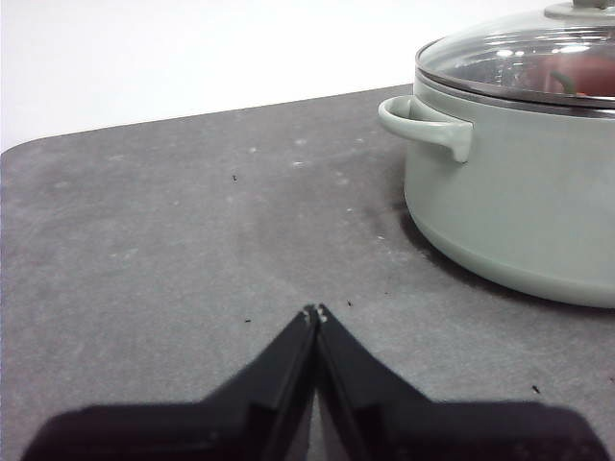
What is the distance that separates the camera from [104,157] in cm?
61.5

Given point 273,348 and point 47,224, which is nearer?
point 273,348

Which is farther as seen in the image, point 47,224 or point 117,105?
point 117,105

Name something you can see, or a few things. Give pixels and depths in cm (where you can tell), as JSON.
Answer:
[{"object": "pumpkin", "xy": [577, 81]}, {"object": "pot", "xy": [520, 202], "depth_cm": 25.4}, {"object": "lid", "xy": [520, 58]}]

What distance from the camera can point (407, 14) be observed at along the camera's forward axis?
757mm

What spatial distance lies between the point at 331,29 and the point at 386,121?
53.6cm

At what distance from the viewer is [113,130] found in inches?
28.23

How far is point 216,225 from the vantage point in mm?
431

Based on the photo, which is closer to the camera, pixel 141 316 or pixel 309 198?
pixel 141 316

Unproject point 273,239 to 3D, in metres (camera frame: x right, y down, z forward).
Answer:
(-0.038, 0.008, 0.400)

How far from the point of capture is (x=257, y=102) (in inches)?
30.52

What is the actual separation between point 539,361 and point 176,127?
0.62 metres

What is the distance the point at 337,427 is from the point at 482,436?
0.144ft

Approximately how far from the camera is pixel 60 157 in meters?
0.63

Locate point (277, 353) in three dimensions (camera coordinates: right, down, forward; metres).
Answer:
(-0.008, 0.028, 0.098)

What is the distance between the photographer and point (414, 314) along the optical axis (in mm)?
303

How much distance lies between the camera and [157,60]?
703 mm

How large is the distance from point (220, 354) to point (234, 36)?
58.5 centimetres
